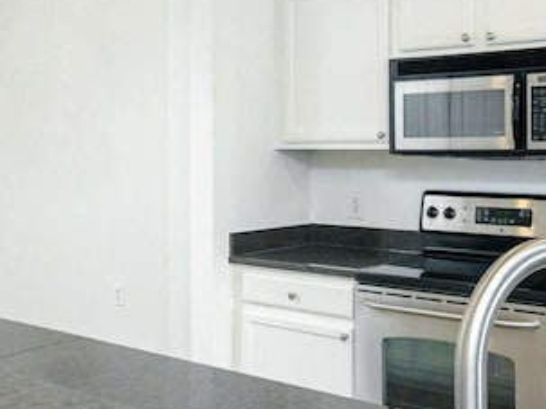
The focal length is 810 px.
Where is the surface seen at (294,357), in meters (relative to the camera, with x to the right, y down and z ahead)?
(0.09, 0.60, 3.25)

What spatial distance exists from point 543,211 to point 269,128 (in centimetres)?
120

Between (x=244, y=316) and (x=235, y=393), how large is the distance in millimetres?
1972

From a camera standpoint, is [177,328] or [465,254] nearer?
[465,254]

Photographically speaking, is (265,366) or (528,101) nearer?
(528,101)

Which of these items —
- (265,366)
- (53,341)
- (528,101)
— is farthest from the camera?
(265,366)

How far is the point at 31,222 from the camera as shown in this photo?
5.23m

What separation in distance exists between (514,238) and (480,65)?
689mm

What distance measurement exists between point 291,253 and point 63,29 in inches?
91.0

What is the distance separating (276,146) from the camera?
141 inches

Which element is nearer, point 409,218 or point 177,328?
point 409,218

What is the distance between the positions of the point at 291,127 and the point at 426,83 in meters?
0.69

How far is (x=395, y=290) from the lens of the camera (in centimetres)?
291

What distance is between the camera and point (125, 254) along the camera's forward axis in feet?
15.3

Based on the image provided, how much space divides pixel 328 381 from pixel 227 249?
0.68 m

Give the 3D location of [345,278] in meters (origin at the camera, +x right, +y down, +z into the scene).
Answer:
(0.27, 0.27, 3.07)

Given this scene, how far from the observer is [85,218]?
488 cm

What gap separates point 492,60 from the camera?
293 centimetres

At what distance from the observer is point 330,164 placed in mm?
3809

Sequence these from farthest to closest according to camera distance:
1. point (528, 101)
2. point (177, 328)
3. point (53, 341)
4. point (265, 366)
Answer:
point (177, 328)
point (265, 366)
point (528, 101)
point (53, 341)

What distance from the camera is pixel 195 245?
3418 mm

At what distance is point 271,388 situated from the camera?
146 cm

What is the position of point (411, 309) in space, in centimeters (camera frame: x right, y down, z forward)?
(48, 36, 286)
